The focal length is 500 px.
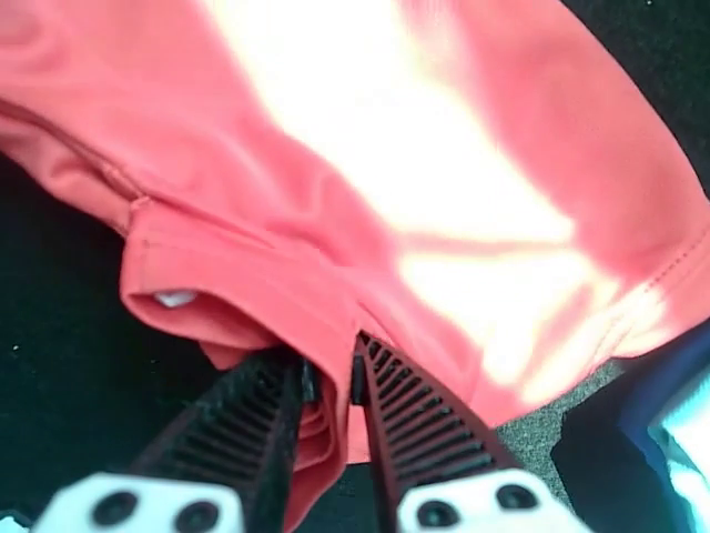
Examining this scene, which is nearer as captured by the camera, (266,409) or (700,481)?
(266,409)

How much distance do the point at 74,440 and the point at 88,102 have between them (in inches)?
5.32

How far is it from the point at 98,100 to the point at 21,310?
8.9 cm

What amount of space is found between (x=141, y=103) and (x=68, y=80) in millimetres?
18

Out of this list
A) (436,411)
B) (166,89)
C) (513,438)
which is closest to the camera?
(436,411)

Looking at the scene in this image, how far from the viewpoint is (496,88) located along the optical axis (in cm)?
15.7

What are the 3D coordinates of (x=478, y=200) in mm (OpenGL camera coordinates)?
(42, 19, -165)

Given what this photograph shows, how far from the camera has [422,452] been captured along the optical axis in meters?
0.088

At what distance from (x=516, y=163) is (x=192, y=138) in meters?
0.101

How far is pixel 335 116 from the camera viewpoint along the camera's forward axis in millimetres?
153

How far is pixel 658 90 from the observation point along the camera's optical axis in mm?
174

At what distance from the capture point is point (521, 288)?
0.570ft

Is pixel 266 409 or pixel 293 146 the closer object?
pixel 266 409

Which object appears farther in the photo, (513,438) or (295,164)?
(513,438)

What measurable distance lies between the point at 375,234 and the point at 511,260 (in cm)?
4.9

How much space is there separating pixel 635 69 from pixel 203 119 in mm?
142

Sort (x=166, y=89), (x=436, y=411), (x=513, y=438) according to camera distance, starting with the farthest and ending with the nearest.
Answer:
(x=513, y=438) → (x=166, y=89) → (x=436, y=411)

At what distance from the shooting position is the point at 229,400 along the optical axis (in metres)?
0.098

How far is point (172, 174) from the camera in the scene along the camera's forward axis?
137 mm

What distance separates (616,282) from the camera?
0.172 metres

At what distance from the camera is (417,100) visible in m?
0.156

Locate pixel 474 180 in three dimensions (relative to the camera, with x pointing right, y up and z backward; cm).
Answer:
(4.0, 2.6, -16.3)

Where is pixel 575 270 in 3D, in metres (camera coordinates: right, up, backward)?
(0.077, -0.004, -0.173)
